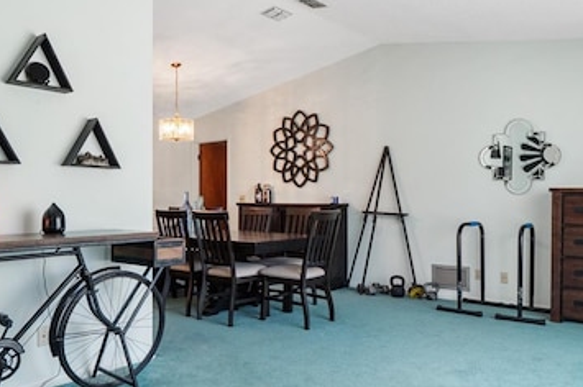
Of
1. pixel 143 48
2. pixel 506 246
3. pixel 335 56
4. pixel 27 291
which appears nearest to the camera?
pixel 27 291

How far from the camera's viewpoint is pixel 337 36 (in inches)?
234

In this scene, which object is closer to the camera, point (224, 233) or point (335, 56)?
point (224, 233)

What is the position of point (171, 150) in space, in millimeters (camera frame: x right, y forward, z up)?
(-1823, 8276, 656)

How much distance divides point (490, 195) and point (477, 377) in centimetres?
267

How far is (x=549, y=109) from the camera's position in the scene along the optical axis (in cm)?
529

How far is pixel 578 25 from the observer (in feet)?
15.5

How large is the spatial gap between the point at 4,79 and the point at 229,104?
4.86 meters

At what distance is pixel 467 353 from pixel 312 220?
5.25 ft

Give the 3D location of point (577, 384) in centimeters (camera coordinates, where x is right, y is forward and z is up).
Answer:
(164, 319, -110)

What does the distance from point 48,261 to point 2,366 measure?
646 mm

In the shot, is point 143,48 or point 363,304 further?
point 363,304

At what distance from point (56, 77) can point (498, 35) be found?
4070mm

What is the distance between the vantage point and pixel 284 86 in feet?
23.1

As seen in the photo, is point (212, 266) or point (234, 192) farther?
point (234, 192)

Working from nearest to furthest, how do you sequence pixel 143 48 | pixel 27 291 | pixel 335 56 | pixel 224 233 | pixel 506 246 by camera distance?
pixel 27 291, pixel 143 48, pixel 224 233, pixel 506 246, pixel 335 56

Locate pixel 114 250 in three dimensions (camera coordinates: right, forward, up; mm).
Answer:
(-1039, 3160, -333)

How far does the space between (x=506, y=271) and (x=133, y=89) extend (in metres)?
3.96

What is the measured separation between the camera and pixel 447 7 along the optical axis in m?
4.61

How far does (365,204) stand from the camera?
251 inches

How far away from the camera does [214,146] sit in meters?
7.89

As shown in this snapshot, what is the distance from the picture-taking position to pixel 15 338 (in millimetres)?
2583

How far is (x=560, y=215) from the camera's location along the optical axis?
4763mm
